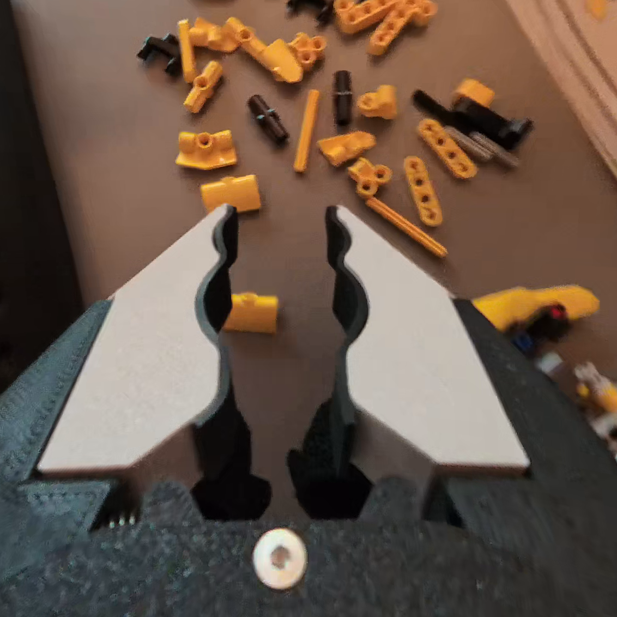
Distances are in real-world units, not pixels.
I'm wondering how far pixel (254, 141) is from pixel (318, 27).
65 mm

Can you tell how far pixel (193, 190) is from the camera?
193 mm

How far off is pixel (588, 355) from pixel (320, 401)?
109 mm

